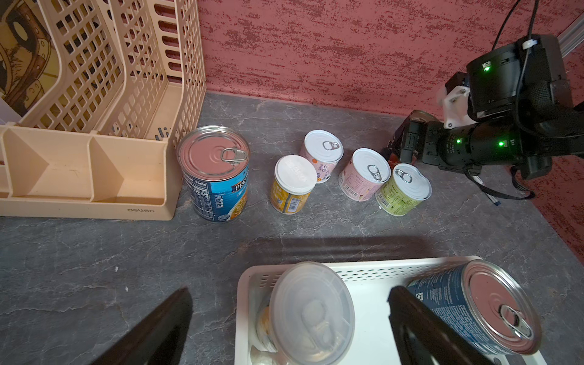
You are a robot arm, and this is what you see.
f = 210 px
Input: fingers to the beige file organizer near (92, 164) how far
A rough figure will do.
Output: 12 inches
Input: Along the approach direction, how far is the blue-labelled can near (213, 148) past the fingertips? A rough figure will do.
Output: 7 inches
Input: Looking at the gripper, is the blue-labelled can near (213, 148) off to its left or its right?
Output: left
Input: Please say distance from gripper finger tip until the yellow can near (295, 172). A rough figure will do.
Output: 9 inches
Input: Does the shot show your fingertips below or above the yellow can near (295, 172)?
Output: below
